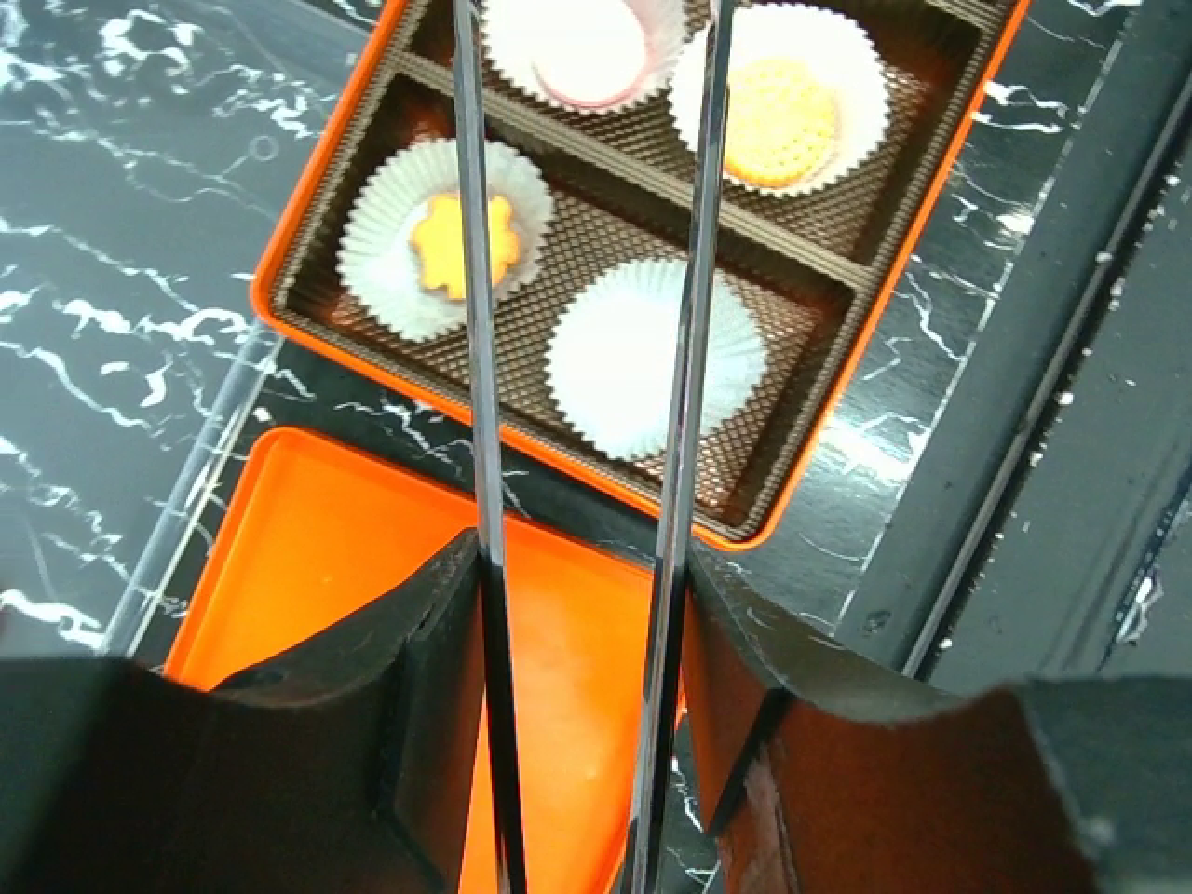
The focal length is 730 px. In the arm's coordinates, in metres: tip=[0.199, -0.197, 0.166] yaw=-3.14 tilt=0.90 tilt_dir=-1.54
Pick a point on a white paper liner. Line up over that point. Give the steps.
White paper liner: at (609, 354)
Spot straight below the gripper: (604, 514)
Offset right in the image ≈ 0.002 m
Offset up in the image ≈ 0.061 m
Image right, in the arm's axes = (cos(yaw), sin(yaw)) = (cos(-3.14), sin(-3.14)) = (-1.000, -0.002)
Image up, in the arm's axes = (-sin(yaw), cos(yaw)) = (0.002, -1.000)
Move = offset right × image right + offset up × image up = 0.002 × (-1.000, -0.002) + 0.061 × (0.002, -1.000) = (-0.002, -0.061) m
Target = tip + move = (0.199, -0.197) + (-0.002, -0.061) = (0.197, -0.258) m
Length of the move = √((-0.002)² + (-0.061)²) = 0.061 m
Lined up already (within 0.02 m)? 0.061 ≥ 0.02, so no
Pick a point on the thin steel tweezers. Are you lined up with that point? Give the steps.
Thin steel tweezers: at (684, 414)
Spot straight below the gripper: (604, 514)
Offset right in the image ≈ 0.018 m
Offset up in the image ≈ 0.027 m
Image right, in the arm's axes = (cos(yaw), sin(yaw)) = (cos(-3.14), sin(-3.14)) = (-1.000, -0.002)
Image up, in the arm's axes = (-sin(yaw), cos(yaw)) = (0.002, -1.000)
Move = offset right × image right + offset up × image up = 0.018 × (-1.000, -0.002) + 0.027 × (0.002, -1.000) = (-0.018, -0.027) m
Target = tip + move = (0.199, -0.197) + (-0.018, -0.027) = (0.181, -0.224) m
Length of the move = √((-0.018)² + (-0.027)²) = 0.032 m
Lined up (within 0.02 m)? 0.032 ≥ 0.02, so no
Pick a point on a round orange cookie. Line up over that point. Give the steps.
Round orange cookie: at (779, 140)
Spot straight below the gripper: (604, 514)
Offset right in the image ≈ 0.067 m
Offset up in the image ≈ 0.148 m
Image right, in the arm's axes = (cos(yaw), sin(yaw)) = (cos(-3.14), sin(-3.14)) = (-1.000, -0.002)
Image up, in the arm's axes = (-sin(yaw), cos(yaw)) = (0.002, -1.000)
Move = offset right × image right + offset up × image up = 0.067 × (-1.000, -0.002) + 0.148 × (0.002, -1.000) = (-0.067, -0.148) m
Target = tip + move = (0.199, -0.197) + (-0.067, -0.148) = (0.132, -0.345) m
Length of the move = √((-0.067)² + (-0.148)²) = 0.162 m
Lined up already (within 0.02 m)? 0.162 ≥ 0.02, so no
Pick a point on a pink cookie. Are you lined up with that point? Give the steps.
Pink cookie: at (589, 54)
Spot straight below the gripper: (604, 514)
Offset right in the image ≈ -0.007 m
Offset up in the image ≈ 0.174 m
Image right, in the arm's axes = (cos(yaw), sin(yaw)) = (cos(-3.14), sin(-3.14)) = (-1.000, -0.002)
Image up, in the arm's axes = (-sin(yaw), cos(yaw)) = (0.002, -1.000)
Move = offset right × image right + offset up × image up = -0.007 × (-1.000, -0.002) + 0.174 × (0.002, -1.000) = (0.007, -0.174) m
Target = tip + move = (0.199, -0.197) + (0.007, -0.174) = (0.206, -0.371) m
Length of the move = √(0.007² + (-0.174)²) = 0.174 m
Lined up (within 0.02 m)? 0.174 ≥ 0.02, so no
